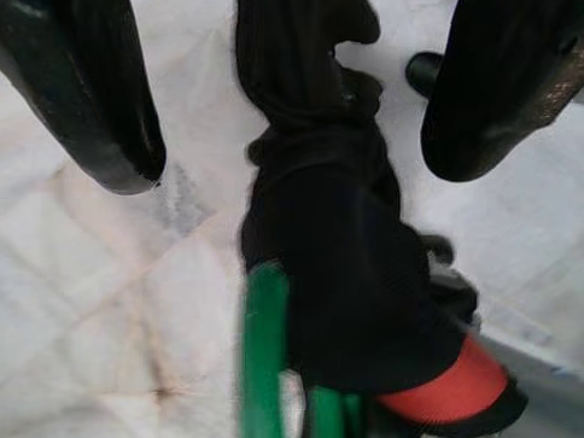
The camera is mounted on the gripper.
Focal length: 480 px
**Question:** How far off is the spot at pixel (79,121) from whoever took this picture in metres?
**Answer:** 0.066

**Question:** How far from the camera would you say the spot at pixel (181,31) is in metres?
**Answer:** 0.785

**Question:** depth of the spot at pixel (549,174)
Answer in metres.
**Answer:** 0.823

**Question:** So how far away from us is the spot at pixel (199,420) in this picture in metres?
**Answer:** 1.003

